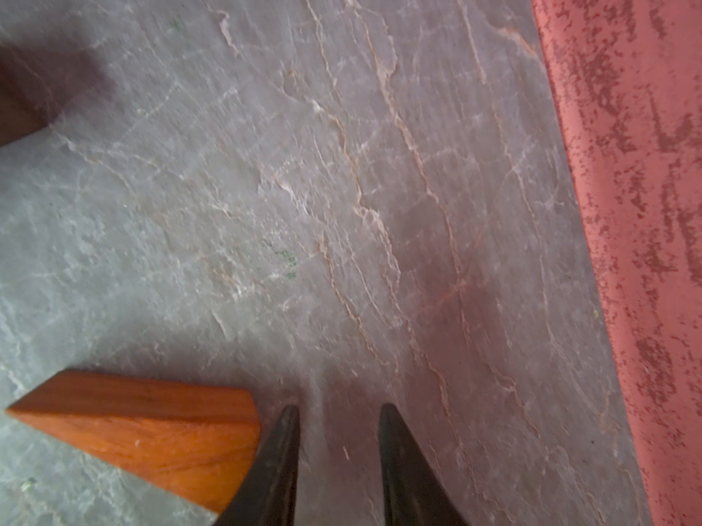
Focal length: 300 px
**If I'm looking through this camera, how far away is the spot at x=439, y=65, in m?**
0.163 m.

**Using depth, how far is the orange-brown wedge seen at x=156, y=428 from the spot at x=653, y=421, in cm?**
34.8 cm.

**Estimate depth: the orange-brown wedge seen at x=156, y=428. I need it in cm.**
7.5 cm.

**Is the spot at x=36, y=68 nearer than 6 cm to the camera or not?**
No.

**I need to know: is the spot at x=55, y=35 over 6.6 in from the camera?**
No.

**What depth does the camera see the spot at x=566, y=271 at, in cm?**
20.9 cm.

